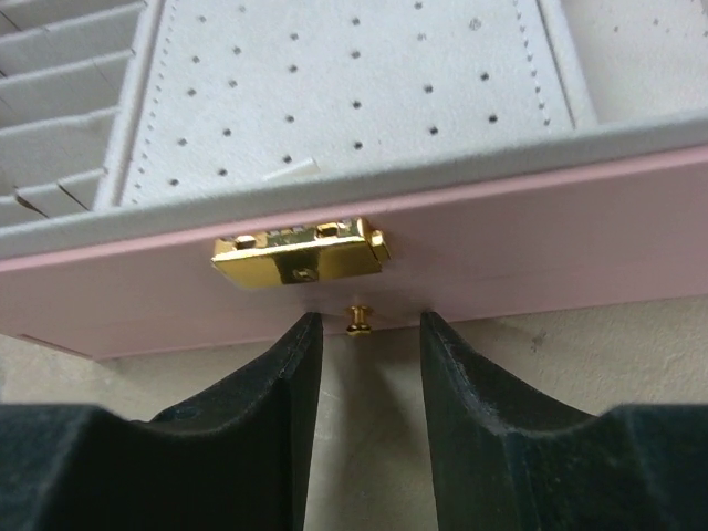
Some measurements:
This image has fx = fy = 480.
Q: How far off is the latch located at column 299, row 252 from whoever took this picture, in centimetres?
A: 9.7 centimetres
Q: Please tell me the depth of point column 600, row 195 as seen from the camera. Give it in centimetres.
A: 8.8 centimetres
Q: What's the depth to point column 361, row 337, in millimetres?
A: 163 millimetres
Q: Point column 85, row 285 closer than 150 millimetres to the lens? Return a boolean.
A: true
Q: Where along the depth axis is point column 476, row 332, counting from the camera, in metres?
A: 0.154 metres
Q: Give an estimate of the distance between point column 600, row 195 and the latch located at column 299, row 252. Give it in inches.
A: 2.3 inches
